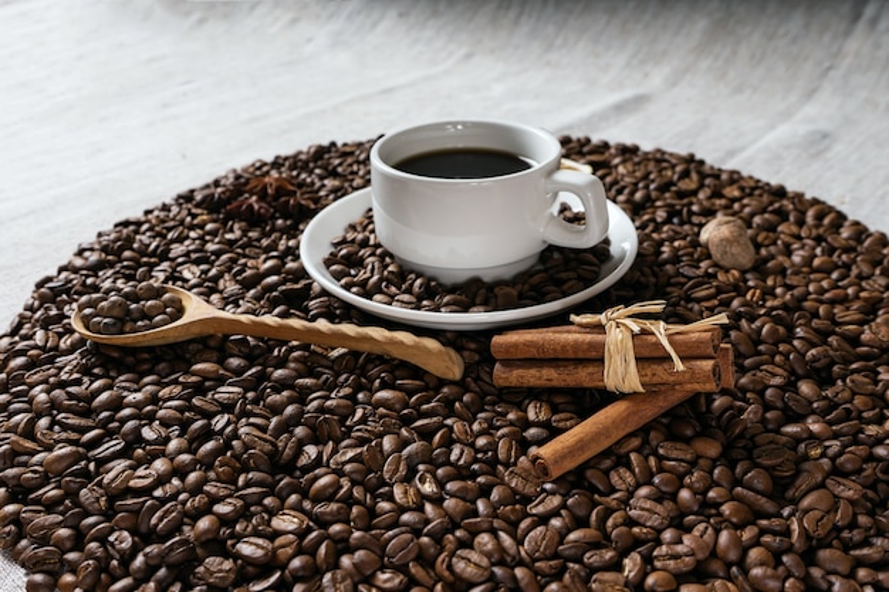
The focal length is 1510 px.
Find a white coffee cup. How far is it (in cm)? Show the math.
Position in the image: (482, 203)
Edge pixels: (374, 195), (607, 209)
Size in pixels = sqrt((607 - 374)^2 + (209 - 195)^2) = 233 px
Physical size ≈ 9.9 cm
Distance = focal length * physical size / size in pixels = 1510 * 9.9 / 233 = 64.2 cm
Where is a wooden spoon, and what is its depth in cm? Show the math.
Position in the image: (287, 331)
Edge pixels: (74, 314), (457, 354)
Size in pixels = sqrt((457 - 74)^2 + (354 - 314)^2) = 385 px
Physical size ≈ 15.7 cm
Distance = focal length * physical size / size in pixels = 1510 * 15.7 / 385 = 61.6 cm
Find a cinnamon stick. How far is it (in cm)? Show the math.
Position in the image: (597, 342)
Edge pixels: (492, 342), (719, 342)
Size in pixels = 719 - 492 = 227 px
Physical size ≈ 8.9 cm
Distance = focal length * physical size / size in pixels = 1510 * 8.9 / 227 = 59.2 cm
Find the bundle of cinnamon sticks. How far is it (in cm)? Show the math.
Position in the image: (588, 371)
Edge pixels: (497, 385), (733, 368)
Size in pixels = sqrt((733 - 497)^2 + (385 - 368)^2) = 237 px
Physical size ≈ 9.1 cm
Distance = focal length * physical size / size in pixels = 1510 * 9.1 / 237 = 58.0 cm
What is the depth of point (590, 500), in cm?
55.1
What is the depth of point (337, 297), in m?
0.650
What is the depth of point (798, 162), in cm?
88.6
